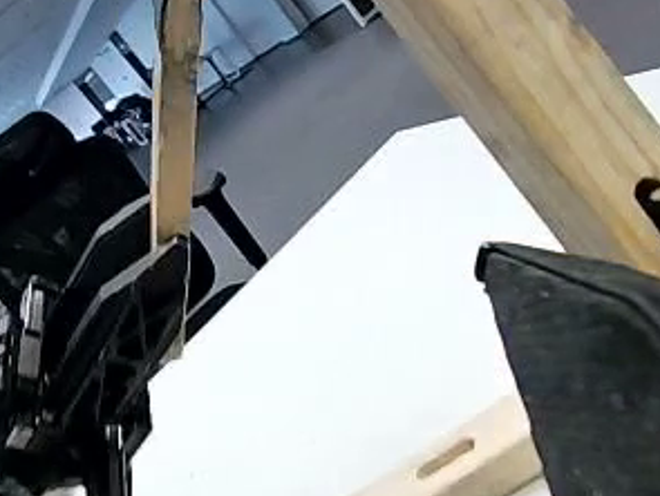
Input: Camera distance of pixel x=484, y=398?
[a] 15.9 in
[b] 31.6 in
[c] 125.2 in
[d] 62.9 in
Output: a
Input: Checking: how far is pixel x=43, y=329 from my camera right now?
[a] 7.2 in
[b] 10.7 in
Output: b
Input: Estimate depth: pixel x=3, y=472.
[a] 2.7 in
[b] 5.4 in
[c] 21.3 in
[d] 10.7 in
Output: d
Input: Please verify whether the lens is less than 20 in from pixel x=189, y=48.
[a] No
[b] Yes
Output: b
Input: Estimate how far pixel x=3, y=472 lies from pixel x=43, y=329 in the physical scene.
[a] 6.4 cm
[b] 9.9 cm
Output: a
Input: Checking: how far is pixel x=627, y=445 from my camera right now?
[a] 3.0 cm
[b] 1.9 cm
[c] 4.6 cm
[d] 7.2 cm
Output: d
